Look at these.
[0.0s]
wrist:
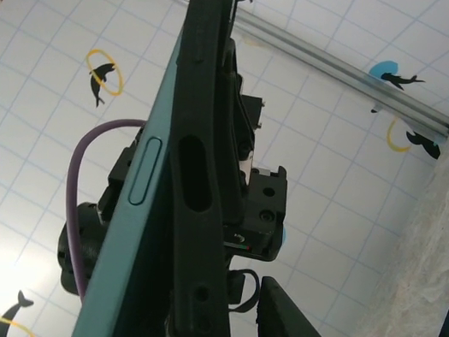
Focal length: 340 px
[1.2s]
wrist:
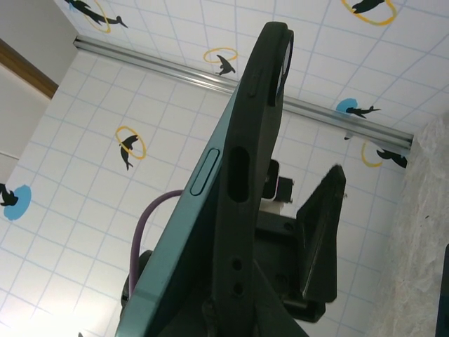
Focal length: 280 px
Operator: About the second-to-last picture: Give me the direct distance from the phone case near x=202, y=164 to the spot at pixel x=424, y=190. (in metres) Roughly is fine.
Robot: Approx. 0.65 metres
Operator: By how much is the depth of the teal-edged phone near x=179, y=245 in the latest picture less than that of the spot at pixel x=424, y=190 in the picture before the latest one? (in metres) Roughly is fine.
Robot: 0.53 metres
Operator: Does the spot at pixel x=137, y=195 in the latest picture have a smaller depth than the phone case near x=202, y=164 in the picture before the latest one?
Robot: No
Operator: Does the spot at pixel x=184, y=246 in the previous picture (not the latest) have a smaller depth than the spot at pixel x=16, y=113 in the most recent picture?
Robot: Yes
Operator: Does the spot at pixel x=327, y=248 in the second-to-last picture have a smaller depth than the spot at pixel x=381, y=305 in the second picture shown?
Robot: No
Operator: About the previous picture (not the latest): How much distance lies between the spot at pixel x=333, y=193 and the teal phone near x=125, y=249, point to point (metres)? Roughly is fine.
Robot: Approx. 0.66 metres
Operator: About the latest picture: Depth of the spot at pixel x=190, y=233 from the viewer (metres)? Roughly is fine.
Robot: Approx. 0.08 metres
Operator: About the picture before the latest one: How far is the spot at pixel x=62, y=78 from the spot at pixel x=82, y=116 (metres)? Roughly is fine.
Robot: Approx. 0.10 metres
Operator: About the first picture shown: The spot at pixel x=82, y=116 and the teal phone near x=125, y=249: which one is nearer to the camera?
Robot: The teal phone near x=125, y=249
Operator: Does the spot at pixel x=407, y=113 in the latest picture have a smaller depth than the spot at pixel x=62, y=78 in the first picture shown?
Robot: Yes
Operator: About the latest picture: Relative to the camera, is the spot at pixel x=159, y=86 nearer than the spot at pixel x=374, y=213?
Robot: No
